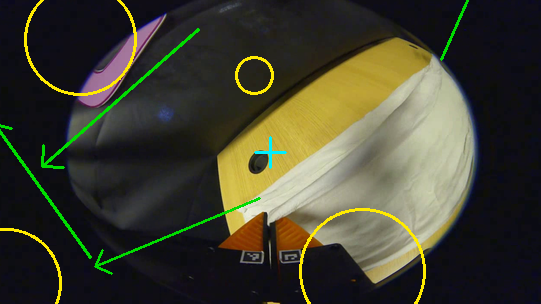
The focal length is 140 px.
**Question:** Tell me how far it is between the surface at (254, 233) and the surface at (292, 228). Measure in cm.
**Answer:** Looks like 3.2 cm.

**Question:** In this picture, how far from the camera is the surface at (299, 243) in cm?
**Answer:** Close to 7.5 cm.

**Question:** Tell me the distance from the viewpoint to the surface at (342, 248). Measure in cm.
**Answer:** The surface at (342, 248) sits about 5.4 cm away.

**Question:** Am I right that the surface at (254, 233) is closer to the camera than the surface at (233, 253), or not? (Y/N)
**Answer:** N.

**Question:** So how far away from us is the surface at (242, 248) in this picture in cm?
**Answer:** Maybe 6.8 cm.

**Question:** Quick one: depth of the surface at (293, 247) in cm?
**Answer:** Estimated at 7.0 cm.

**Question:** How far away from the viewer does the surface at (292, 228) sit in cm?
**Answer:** 9.8 cm, roughly.

